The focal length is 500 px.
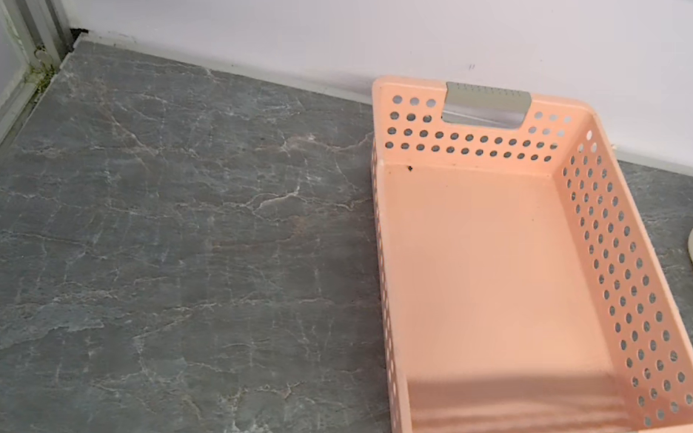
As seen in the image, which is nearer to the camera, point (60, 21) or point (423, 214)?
point (423, 214)

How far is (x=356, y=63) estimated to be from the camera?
0.540 metres

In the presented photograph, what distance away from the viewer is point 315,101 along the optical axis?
527 millimetres

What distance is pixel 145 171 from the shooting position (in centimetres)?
45.6

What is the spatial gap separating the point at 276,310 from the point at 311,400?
2.77 inches

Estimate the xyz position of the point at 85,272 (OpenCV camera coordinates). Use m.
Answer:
(-0.177, 0.039, 0.399)

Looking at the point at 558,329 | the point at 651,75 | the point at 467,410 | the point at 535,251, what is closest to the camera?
the point at 467,410

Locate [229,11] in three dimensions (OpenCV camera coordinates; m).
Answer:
(-0.102, -0.177, 0.524)

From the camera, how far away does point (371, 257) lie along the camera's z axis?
0.424 meters

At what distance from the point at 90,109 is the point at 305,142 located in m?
0.175

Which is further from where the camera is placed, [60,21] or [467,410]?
[60,21]

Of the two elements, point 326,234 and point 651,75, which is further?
point 651,75

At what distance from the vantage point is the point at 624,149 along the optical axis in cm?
55.7

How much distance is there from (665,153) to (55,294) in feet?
2.019

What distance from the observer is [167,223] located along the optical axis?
42.8 centimetres

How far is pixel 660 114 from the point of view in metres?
0.519

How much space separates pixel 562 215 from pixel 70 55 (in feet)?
1.578

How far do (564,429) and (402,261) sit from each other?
18.0 centimetres

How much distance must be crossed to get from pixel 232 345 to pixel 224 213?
110 millimetres

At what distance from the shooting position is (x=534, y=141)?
1.528ft

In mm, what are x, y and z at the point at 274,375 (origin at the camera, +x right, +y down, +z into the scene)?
(-47, 105, 360)

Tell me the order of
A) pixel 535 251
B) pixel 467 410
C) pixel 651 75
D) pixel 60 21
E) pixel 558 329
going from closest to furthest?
pixel 467 410 < pixel 558 329 < pixel 535 251 < pixel 651 75 < pixel 60 21

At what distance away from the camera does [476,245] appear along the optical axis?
1.429 feet
